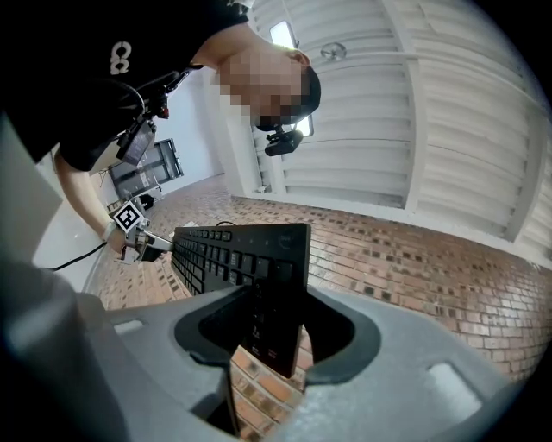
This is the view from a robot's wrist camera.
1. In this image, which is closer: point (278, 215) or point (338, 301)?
It looks like point (338, 301) is nearer.
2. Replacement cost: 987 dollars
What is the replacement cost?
987 dollars
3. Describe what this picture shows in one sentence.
A gripper holds a black keyboard in a room with brick and a white ribbed ceiling, while a person in a dark top with a blurred face leans in from the upper left.
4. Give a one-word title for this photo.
Keyboard
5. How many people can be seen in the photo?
Just one
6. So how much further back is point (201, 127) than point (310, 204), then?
The gap is 3.81 metres.
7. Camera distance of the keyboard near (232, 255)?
Estimated at 0.12 metres.
